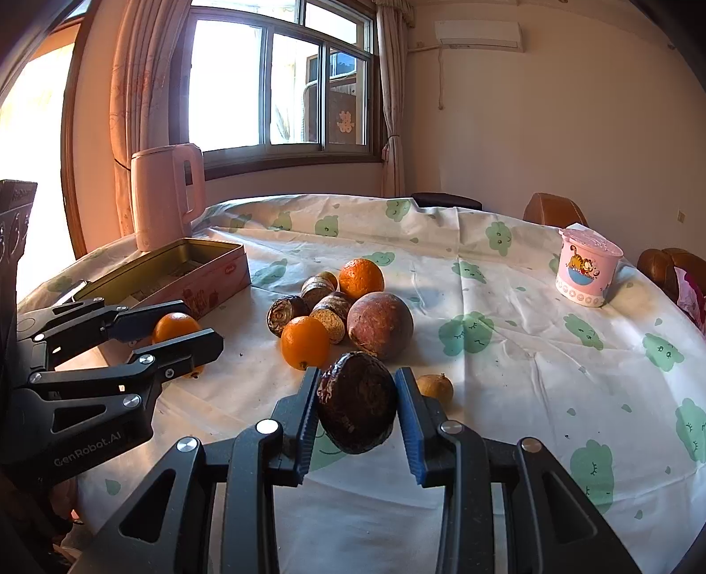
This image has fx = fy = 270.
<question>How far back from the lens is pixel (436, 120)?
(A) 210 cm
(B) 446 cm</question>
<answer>A</answer>
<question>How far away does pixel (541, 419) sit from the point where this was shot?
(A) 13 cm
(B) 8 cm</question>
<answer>A</answer>
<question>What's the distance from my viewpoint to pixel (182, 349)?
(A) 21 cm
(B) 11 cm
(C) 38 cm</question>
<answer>B</answer>
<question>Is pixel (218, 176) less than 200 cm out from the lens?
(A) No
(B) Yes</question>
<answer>B</answer>
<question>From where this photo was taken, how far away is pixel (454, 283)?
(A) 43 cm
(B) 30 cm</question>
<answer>B</answer>
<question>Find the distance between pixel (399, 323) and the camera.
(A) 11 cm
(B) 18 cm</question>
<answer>B</answer>
